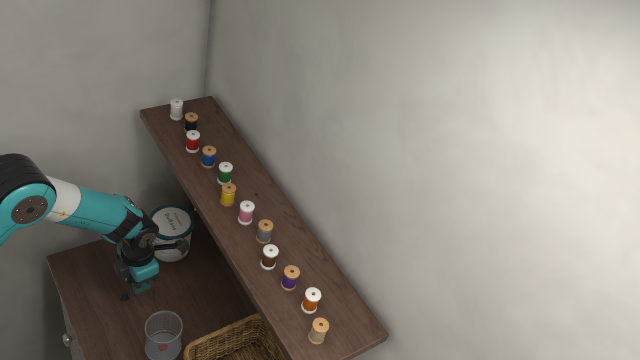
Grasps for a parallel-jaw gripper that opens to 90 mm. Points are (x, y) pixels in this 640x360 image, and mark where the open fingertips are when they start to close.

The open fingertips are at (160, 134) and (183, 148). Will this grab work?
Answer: No

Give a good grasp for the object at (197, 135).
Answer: [[181, 144], [203, 145]]

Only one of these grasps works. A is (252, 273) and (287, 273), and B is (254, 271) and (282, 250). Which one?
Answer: B

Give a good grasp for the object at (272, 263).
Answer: [[256, 257], [281, 263]]

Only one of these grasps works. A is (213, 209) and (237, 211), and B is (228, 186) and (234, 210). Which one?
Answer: B

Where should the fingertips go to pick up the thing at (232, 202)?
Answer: [[215, 197], [239, 200]]

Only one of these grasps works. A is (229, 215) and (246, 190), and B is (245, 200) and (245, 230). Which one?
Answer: B

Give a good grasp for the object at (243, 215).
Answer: [[233, 214], [257, 218]]

